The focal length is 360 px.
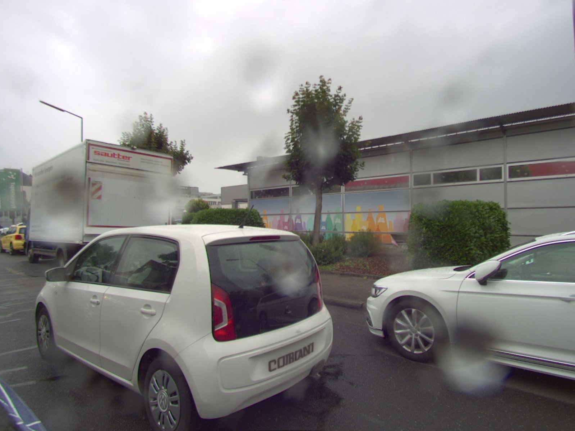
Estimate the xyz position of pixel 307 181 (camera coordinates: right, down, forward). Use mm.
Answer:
(742, -1194, 13038)

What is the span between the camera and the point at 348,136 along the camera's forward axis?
1235 centimetres

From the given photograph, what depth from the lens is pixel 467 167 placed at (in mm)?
14635

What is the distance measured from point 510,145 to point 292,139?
27.3 feet

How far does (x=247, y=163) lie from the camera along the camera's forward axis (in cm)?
2188

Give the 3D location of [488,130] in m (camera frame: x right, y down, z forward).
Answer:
(7.82, -3.19, 13.89)

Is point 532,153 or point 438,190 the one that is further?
point 438,190

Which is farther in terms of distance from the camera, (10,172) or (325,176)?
(10,172)

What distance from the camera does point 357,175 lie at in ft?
44.0

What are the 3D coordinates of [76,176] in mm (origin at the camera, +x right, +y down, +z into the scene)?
(-5842, -1035, 9932)

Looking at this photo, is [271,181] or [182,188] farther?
[271,181]

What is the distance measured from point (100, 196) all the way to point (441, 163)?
1309 cm

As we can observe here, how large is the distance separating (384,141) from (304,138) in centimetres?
553

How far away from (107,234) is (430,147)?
15142 millimetres

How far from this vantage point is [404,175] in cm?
1650

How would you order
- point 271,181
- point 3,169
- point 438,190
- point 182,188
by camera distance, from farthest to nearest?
point 3,169 > point 271,181 > point 438,190 > point 182,188

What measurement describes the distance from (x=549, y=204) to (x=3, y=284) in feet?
55.6

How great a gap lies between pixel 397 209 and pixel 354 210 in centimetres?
235

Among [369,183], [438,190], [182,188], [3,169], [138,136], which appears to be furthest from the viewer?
[3,169]

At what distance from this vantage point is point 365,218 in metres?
17.9

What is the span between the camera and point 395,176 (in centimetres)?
1682

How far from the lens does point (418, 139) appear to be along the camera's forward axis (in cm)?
1580

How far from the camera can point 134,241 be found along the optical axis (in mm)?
2973
